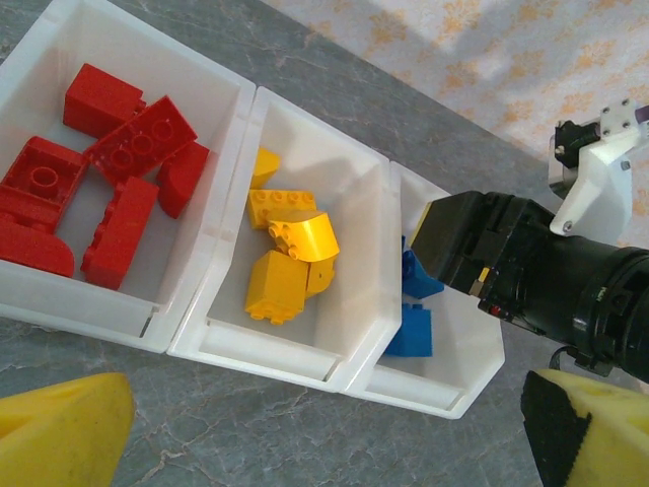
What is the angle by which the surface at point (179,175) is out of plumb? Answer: Around 85 deg.
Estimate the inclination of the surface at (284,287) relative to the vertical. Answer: Around 88 deg.
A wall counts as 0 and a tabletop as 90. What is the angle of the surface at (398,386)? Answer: Around 46 deg.
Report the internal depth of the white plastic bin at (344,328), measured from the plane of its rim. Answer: Around 7.7 centimetres.
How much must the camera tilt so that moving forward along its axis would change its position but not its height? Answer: Around 48 deg.
